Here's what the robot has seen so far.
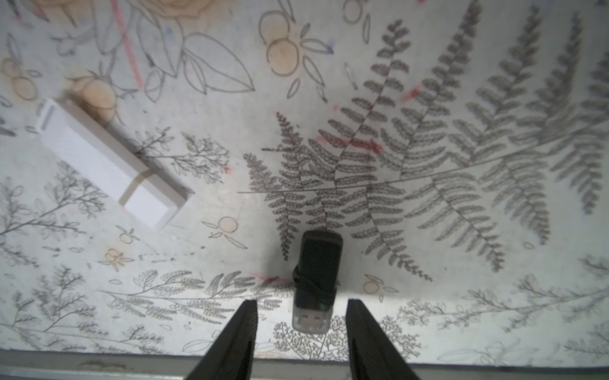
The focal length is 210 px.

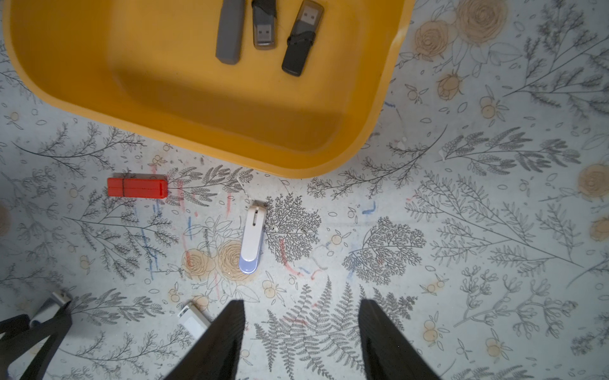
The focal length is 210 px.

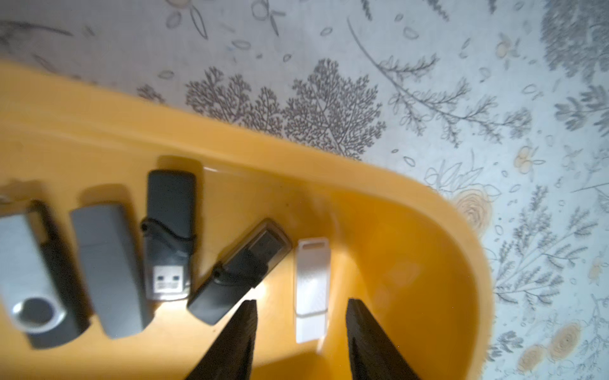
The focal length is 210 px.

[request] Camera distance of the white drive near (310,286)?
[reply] roughly 4.3 in
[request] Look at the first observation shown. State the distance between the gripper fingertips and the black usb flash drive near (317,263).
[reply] roughly 0.8 in
